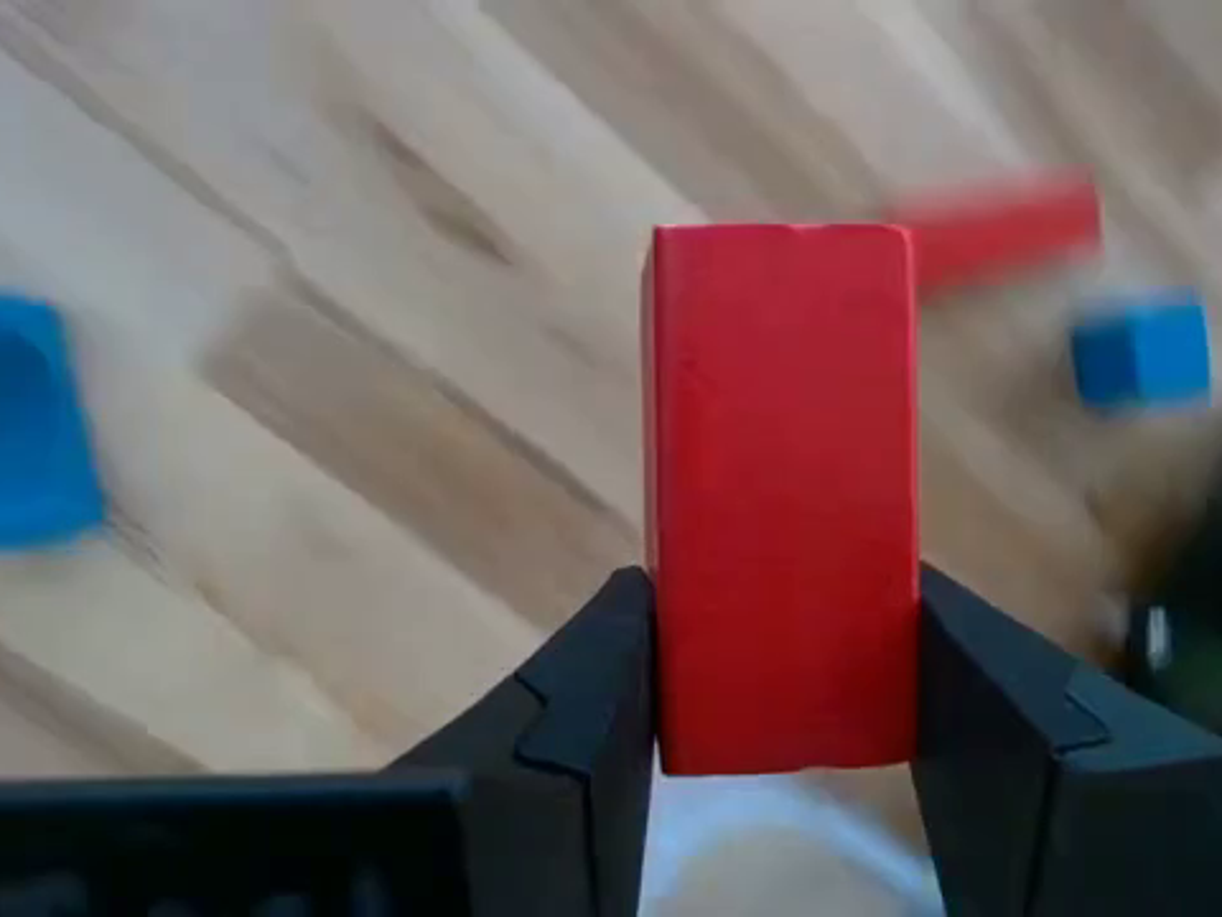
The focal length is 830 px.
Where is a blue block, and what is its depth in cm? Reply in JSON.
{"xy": [1139, 345], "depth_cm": 26.8}
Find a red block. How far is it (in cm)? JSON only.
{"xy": [775, 301], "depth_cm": 8.9}
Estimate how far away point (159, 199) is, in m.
0.225
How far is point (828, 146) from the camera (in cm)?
27.2
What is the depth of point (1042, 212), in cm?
27.7
